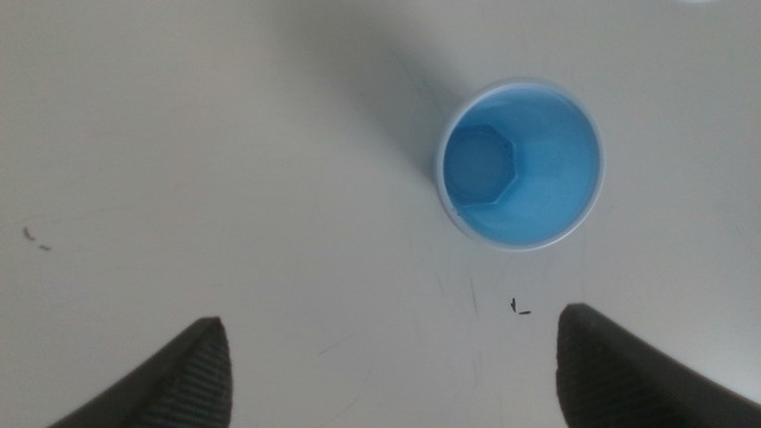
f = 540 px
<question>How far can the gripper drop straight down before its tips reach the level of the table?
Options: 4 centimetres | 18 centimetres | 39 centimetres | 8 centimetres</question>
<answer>18 centimetres</answer>
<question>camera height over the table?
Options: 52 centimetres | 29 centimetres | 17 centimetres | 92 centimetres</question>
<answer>29 centimetres</answer>
